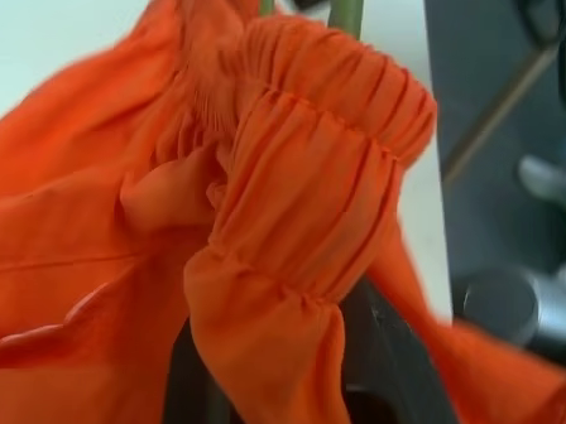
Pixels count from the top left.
Q: What distance separates the spot at pixel column 291, row 227 from the camera?
A: 0.059 metres
Q: How much further away from here is the spot at pixel column 528, row 314 than the spot at pixel column 412, row 340?
A: 0.335 metres
Q: Please report the distance between the lens and the spot at pixel column 377, row 229.
A: 0.062 metres
